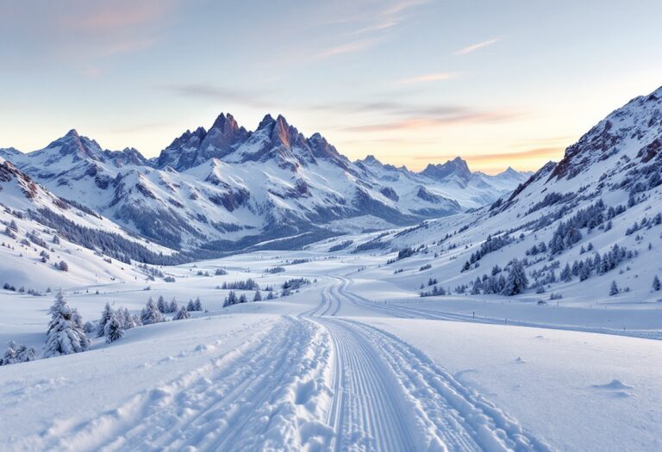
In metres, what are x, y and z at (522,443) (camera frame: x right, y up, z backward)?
(3.80, -4.32, -7.46)

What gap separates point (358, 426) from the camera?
867 centimetres

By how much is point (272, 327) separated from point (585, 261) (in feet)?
123

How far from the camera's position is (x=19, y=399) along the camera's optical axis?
9.59 meters

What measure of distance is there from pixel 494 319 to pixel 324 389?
27938 mm

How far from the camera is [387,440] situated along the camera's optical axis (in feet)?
26.5

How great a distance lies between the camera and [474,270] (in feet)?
230

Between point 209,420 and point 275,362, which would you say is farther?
point 275,362

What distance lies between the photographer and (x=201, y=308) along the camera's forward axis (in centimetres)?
7688

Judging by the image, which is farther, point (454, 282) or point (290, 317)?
point (454, 282)

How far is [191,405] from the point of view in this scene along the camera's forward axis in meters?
9.62

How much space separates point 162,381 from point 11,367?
8.67 metres

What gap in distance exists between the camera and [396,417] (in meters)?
9.23

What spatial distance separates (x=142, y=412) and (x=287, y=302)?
2241 inches

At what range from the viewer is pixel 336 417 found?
29.9 ft

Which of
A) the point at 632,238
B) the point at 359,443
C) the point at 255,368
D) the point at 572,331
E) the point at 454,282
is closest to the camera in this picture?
the point at 359,443

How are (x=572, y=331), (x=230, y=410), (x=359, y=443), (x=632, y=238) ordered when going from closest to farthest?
1. (x=359, y=443)
2. (x=230, y=410)
3. (x=572, y=331)
4. (x=632, y=238)

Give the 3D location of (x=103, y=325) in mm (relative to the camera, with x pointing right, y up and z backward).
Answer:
(-29973, -13081, -49750)

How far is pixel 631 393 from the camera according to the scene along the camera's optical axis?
31.1 feet

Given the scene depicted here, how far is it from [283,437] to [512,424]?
4.94m

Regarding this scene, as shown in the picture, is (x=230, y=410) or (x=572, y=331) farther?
(x=572, y=331)

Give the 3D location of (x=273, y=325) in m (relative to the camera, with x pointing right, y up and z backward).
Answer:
(-4.17, -7.21, -27.44)

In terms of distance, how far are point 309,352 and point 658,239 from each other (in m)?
44.7
